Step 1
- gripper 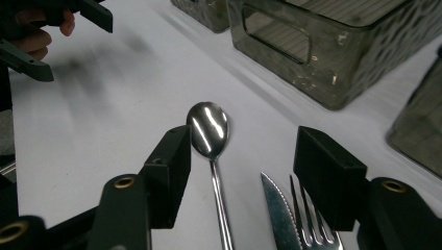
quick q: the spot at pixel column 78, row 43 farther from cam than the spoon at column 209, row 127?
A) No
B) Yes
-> B
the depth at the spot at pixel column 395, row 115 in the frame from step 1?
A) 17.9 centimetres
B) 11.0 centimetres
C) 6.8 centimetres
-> A
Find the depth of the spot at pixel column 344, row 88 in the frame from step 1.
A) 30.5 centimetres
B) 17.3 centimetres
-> B
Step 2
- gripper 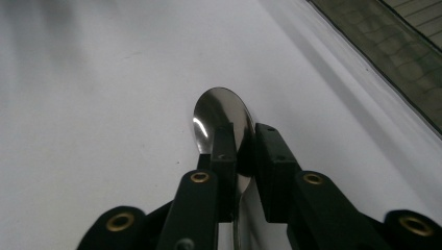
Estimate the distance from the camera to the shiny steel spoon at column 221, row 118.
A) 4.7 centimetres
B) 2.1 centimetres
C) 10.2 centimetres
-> C
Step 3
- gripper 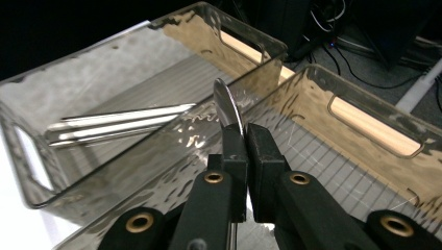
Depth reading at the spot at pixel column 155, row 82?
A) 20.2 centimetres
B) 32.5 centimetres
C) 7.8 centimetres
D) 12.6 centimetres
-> B
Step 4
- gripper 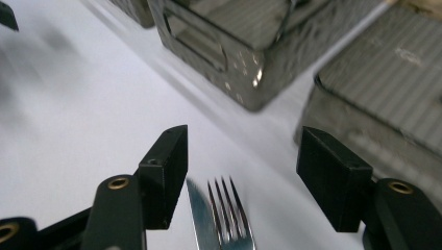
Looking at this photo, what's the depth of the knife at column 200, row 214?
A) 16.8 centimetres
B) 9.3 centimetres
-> A
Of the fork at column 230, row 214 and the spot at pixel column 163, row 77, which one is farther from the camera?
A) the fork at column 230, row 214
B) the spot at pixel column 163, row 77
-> B
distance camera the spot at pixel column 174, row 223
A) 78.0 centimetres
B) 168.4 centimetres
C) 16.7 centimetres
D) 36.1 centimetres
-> C
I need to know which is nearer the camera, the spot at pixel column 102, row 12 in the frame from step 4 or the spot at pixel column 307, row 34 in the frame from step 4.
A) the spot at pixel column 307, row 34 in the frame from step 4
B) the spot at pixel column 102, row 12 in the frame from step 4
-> A
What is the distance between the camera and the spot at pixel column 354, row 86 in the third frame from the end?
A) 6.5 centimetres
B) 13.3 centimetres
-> B
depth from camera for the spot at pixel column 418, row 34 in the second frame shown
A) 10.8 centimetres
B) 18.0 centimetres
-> A
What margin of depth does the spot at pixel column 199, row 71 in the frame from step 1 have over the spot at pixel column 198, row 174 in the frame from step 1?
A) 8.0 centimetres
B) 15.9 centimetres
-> A
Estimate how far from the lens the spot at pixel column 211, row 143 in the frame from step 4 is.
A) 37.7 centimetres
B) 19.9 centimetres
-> B
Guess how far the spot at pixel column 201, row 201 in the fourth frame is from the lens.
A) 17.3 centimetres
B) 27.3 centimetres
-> A
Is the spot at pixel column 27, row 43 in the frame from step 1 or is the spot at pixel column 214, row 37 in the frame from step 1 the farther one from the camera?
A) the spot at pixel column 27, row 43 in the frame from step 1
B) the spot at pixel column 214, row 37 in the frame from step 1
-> B
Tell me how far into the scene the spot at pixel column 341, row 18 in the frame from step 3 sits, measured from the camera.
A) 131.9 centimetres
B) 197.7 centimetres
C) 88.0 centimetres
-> A
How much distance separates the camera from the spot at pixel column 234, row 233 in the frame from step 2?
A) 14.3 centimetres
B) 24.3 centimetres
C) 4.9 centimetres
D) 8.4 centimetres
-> D
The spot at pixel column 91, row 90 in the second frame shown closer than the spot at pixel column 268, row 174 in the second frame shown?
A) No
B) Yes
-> A
